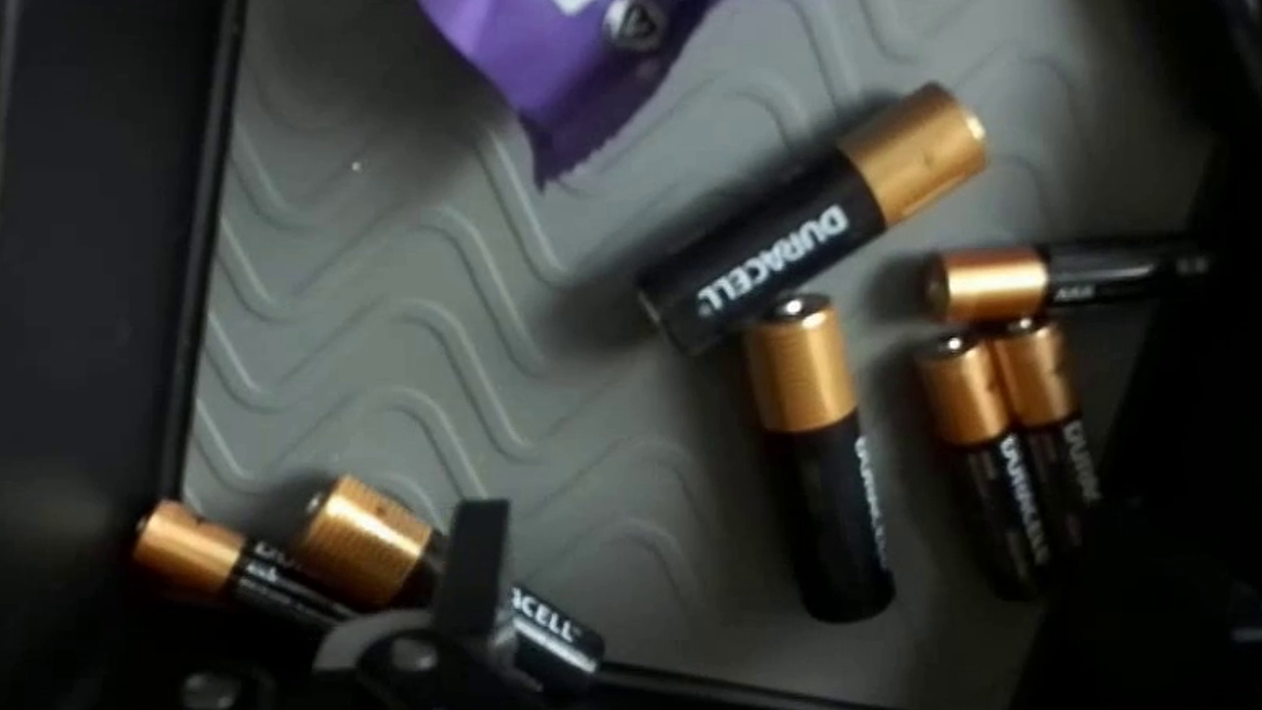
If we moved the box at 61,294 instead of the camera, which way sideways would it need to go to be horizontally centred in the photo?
Right.
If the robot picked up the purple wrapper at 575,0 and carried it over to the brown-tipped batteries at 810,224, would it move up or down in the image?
Down.
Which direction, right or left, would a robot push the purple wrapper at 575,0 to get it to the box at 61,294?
Left.
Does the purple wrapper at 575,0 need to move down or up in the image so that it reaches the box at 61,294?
Down.
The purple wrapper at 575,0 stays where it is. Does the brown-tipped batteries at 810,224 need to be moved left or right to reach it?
Left.
